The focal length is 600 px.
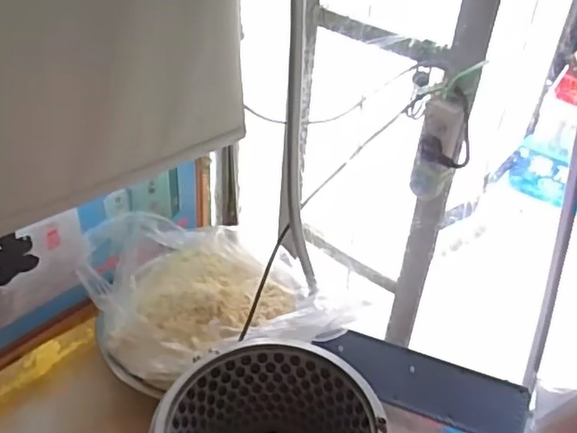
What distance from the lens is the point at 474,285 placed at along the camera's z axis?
2.443 metres

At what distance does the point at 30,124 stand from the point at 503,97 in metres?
1.834

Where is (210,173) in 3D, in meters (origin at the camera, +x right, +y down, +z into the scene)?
(-0.169, -0.094, 1.296)

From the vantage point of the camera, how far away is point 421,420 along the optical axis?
1.120m

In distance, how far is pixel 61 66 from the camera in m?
0.882

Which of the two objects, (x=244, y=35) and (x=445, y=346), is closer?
(x=244, y=35)

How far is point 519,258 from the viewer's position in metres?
2.330

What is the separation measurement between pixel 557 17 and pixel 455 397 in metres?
1.676

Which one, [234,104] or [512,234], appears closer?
[234,104]

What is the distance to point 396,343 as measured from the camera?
1166mm

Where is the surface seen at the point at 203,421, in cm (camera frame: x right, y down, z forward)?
(-9.2, 22.2, 64.4)

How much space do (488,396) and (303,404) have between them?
0.537 m

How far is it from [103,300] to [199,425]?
42.2cm

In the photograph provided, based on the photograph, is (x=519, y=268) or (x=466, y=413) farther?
(x=519, y=268)

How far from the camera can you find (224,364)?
2.201 ft

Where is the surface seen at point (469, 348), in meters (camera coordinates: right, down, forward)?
(0.740, 0.541, 2.441)

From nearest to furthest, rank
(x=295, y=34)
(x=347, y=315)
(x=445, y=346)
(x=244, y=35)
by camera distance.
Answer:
(x=295, y=34)
(x=347, y=315)
(x=244, y=35)
(x=445, y=346)

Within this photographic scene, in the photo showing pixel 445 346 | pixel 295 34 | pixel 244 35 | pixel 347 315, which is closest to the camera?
pixel 295 34

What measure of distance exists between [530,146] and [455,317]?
0.774 metres

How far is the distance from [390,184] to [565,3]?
1072 millimetres

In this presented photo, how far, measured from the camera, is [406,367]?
1113 millimetres

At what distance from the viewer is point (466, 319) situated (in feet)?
8.113

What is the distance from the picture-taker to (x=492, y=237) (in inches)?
94.07
